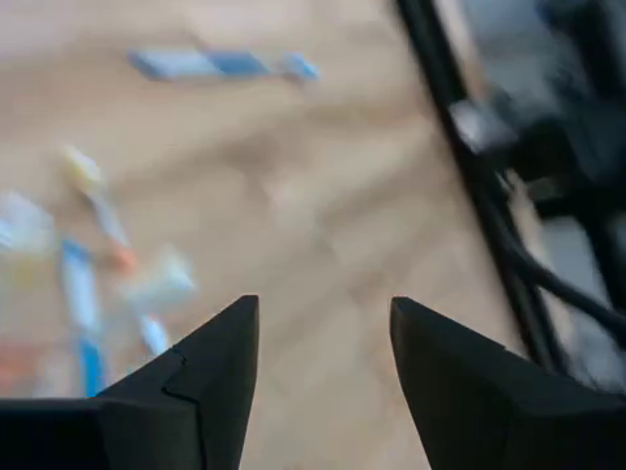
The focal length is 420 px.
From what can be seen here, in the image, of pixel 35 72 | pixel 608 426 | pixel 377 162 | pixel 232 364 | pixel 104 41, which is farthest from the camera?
pixel 377 162

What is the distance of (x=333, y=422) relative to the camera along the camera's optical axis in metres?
0.387

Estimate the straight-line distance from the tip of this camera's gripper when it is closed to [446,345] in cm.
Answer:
3.8

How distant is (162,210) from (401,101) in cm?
35.6

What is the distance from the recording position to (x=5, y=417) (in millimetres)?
33

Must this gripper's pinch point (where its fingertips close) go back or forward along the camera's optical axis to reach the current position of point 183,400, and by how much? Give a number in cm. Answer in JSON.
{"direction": "back", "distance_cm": 5.3}

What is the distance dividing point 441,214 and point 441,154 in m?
0.087

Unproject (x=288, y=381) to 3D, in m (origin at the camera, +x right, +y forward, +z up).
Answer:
(-0.021, 0.363, -0.127)

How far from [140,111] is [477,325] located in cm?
48.8

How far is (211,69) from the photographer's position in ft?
1.181

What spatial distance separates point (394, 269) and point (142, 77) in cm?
31.9

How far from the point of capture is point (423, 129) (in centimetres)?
56.7

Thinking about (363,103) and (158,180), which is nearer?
(158,180)

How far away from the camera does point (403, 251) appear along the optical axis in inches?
19.61

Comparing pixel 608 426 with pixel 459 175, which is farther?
pixel 459 175

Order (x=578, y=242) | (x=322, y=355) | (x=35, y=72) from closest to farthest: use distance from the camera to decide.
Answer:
1. (x=35, y=72)
2. (x=322, y=355)
3. (x=578, y=242)

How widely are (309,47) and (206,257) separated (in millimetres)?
261

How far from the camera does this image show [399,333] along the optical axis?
0.334 ft

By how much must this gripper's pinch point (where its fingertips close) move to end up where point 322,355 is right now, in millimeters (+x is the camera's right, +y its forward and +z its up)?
(6, 282, -92)

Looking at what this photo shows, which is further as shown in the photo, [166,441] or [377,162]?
[377,162]

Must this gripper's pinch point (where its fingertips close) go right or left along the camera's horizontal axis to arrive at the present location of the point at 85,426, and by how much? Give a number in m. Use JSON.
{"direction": "left", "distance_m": 0.022}

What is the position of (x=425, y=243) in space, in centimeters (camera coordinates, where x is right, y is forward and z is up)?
(13.8, 52.8, -1.0)

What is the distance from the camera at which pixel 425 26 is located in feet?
1.935

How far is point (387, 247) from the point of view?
1.574 ft

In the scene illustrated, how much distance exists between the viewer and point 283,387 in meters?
0.358

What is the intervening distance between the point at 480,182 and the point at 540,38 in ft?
1.306

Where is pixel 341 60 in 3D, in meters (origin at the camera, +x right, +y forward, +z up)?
(0.031, 0.480, 0.196)
